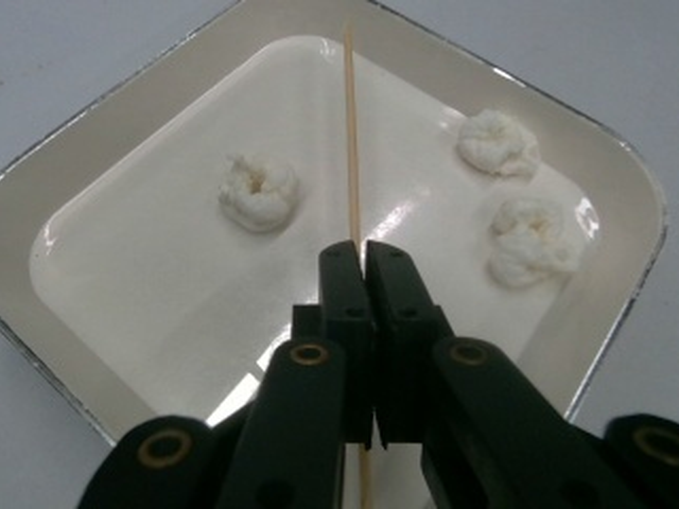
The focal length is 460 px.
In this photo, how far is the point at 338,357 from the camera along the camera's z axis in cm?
7.0

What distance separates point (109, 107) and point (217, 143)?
3.4cm

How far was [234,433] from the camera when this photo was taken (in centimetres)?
6.4

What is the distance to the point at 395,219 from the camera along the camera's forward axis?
0.468ft

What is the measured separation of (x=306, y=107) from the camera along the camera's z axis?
0.524 feet

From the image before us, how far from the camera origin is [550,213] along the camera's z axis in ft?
0.444

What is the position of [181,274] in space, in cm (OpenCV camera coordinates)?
(-4.6, 0.6, 13.0)

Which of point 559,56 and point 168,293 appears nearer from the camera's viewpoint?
point 168,293

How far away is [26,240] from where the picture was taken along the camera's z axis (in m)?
0.126

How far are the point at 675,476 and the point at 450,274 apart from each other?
0.085m

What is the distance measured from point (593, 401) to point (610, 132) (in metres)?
0.079

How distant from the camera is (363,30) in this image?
6.53 inches

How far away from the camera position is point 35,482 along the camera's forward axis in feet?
0.346

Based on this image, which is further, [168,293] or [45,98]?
[45,98]

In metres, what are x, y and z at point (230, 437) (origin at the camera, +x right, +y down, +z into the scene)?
(-0.015, 0.025, 0.062)

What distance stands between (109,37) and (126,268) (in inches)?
3.96

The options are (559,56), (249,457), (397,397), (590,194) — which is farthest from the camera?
(559,56)

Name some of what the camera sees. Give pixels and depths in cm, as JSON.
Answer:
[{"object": "shallow white tray", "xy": [22, 191], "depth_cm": 12.3}, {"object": "thin wooden skewer", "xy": [351, 138], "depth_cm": 15.4}]
